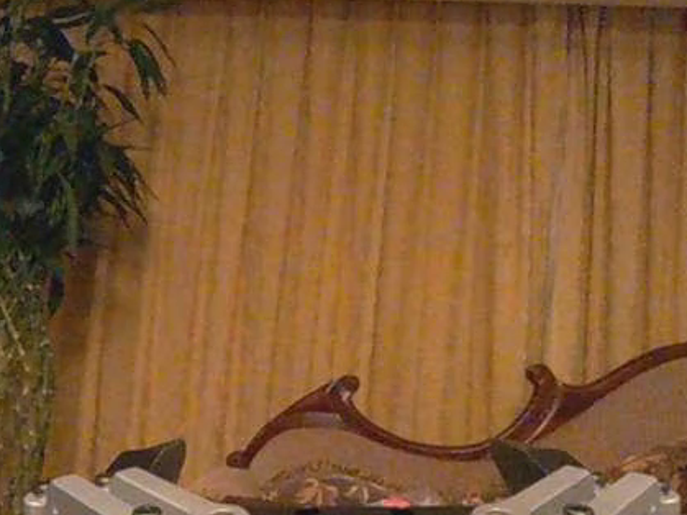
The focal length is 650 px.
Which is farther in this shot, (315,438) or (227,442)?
(227,442)

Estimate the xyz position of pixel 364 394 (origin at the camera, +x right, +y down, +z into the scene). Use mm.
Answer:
(77, 508, 2369)

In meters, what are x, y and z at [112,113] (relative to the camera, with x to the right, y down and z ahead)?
(-0.918, -0.568, 2.553)

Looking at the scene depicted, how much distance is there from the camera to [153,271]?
2.48 meters

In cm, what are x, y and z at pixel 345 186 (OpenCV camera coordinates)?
(0.4, -26.9, 250.1)

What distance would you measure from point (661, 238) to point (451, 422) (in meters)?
1.02

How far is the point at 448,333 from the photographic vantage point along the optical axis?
7.972 feet

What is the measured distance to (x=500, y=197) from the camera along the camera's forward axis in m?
2.46

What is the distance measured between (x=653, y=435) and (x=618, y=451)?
0.326 feet

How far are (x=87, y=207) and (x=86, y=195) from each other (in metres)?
0.04

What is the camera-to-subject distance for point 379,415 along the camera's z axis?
2.39 metres

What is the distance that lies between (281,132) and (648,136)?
1381 mm

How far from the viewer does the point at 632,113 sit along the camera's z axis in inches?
98.86

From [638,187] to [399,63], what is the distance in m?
1.01

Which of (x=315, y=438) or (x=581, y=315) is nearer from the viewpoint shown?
(x=315, y=438)

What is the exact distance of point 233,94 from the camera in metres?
2.56

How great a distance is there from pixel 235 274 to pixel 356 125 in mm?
740

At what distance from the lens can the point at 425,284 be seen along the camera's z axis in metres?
2.45

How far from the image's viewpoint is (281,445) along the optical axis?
6.031ft

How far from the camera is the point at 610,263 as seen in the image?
7.944 ft
